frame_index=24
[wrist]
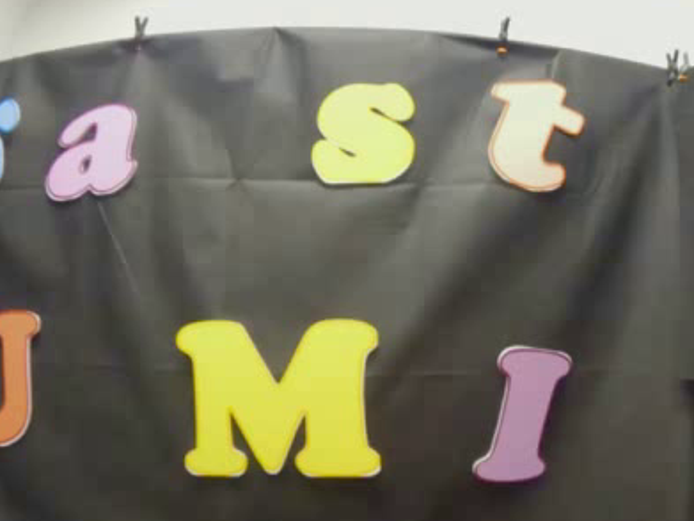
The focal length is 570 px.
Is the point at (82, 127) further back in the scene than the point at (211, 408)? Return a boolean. True
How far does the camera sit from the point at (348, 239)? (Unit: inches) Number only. 41
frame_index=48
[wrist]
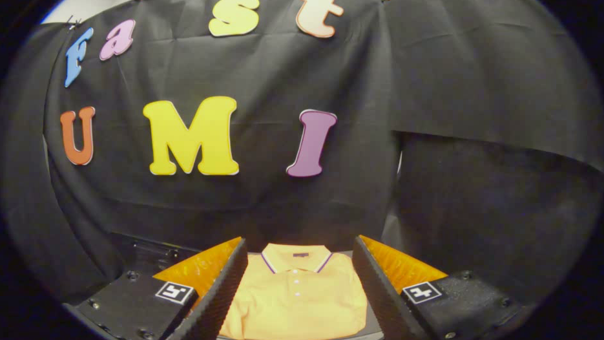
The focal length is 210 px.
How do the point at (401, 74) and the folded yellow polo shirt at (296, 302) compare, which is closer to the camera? folded yellow polo shirt at (296, 302)
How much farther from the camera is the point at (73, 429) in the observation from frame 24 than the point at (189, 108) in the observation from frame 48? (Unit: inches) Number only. 15
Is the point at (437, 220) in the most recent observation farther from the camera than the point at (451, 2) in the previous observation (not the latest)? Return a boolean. False
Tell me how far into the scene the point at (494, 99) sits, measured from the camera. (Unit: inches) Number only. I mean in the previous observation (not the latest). 42
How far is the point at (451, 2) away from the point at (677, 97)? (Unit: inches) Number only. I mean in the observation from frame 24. 21
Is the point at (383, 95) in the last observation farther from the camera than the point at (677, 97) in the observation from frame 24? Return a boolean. False
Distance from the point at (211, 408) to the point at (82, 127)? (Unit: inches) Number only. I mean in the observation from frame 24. 29
